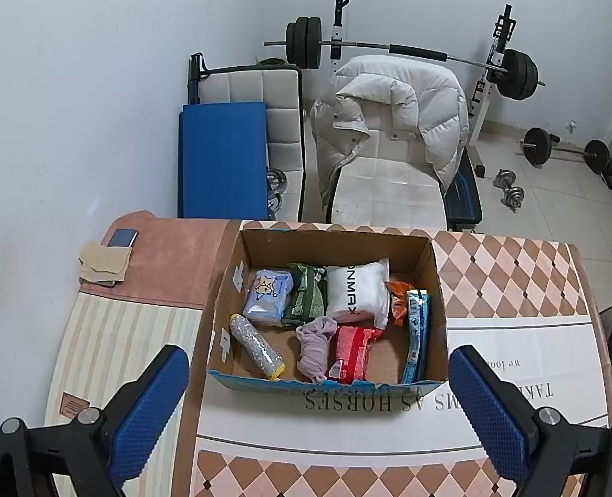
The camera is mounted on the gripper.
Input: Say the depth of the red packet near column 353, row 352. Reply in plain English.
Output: The depth of the red packet near column 353, row 352 is 48.0 centimeters.
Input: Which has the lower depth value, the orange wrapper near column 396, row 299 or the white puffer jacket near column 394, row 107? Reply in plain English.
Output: Of the orange wrapper near column 396, row 299 and the white puffer jacket near column 394, row 107, the one in front from the camera's view is the orange wrapper.
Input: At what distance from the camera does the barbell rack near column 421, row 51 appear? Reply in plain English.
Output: The scene depth at the barbell rack near column 421, row 51 is 148.0 centimeters.
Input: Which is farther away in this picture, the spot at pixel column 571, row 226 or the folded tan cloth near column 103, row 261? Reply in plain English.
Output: In this photo, of the spot at pixel column 571, row 226 and the folded tan cloth near column 103, row 261, the more distant one is the spot at pixel column 571, row 226.
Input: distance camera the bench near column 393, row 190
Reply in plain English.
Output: The bench near column 393, row 190 sits 116.2 centimeters from the camera.
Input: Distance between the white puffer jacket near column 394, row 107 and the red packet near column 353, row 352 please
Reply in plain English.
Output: The real-world distance between the white puffer jacket near column 394, row 107 and the red packet near column 353, row 352 is approximately 93.9 centimeters.
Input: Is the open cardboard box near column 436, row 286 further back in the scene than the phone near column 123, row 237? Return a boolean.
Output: False
